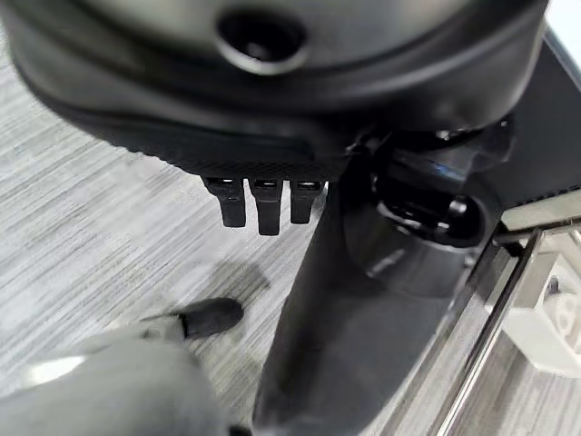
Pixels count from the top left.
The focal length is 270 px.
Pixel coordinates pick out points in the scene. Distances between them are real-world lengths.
measured distance the spot at [378, 323] to the spot at [95, 331]: 627 mm
farther object (the spot at [24, 14] | the spot at [95, 331]): the spot at [95, 331]
3D distance between the spot at [24, 14] and the spot at [449, 354]: 861 mm
the spot at [146, 219] camera depth: 574 mm
